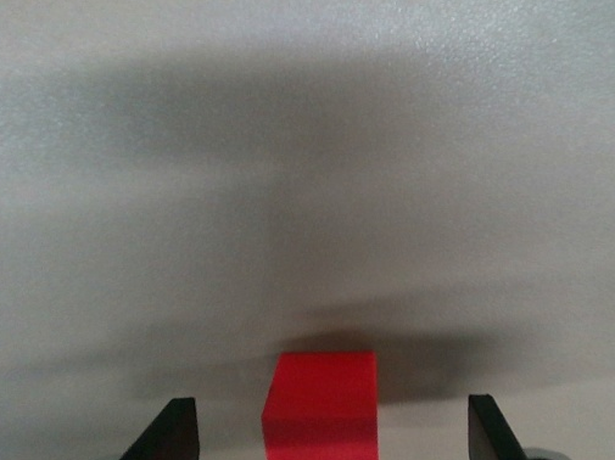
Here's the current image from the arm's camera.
from the fingertips, is the red cube under 1 centimetre away
Answer yes or no.
no

